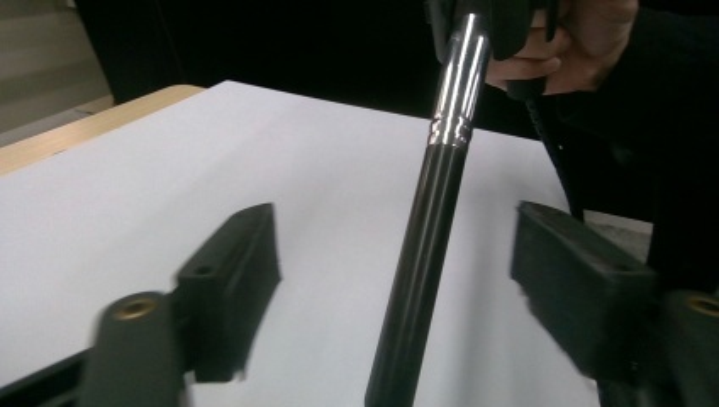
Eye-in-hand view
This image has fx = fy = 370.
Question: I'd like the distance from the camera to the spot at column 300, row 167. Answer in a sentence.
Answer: As far as I can tell, the spot at column 300, row 167 is 384mm from the camera.

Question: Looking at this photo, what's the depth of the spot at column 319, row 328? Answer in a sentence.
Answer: Looking through the camera, the spot at column 319, row 328 is about 227mm away.

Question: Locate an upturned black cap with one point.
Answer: I can't tell, because I don't see any upturned black cap.

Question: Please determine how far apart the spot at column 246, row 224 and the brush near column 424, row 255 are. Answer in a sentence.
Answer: Between the spot at column 246, row 224 and the brush near column 424, row 255, the distance is 46mm.

